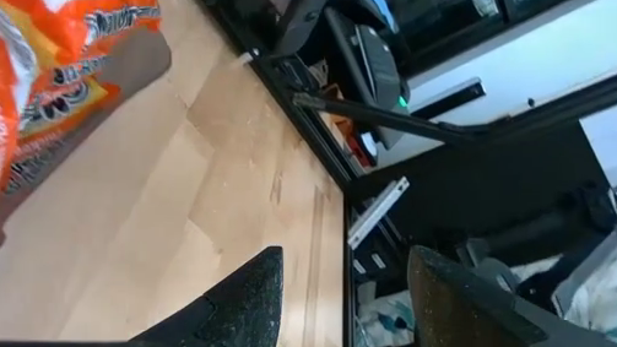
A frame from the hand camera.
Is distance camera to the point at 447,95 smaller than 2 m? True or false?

false

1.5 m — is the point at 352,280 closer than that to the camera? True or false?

true

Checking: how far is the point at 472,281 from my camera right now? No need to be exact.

It's about 0.08 m away.

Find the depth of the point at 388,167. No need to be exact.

Its depth is about 0.69 m.

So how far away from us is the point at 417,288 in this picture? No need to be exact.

0.10 m from the camera.

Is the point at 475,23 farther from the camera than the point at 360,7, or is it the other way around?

The point at 475,23 is further away.

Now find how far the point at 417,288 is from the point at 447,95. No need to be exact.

I get 3.13 m.

